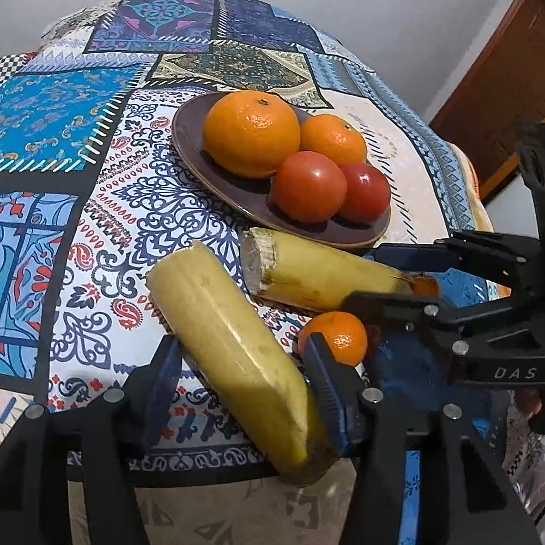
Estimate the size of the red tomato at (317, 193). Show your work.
Actual size ≈ 4.5 cm
Edge pixels: (279, 166), (339, 209)
Apparent size = √((339 − 279)² + (209 − 166)²) = 74 px
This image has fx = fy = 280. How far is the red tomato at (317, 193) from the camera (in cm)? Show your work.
Depth = focal length × actual size / apparent size = 280 × 4.5 / 74 = 17.0 cm
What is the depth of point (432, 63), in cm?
123.4
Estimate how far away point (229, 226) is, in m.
0.170
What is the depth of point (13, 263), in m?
0.112
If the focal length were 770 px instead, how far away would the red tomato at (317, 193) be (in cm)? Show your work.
Depth = focal length × actual size / apparent size = 770 × 4.5 / 74 = 46.8 cm
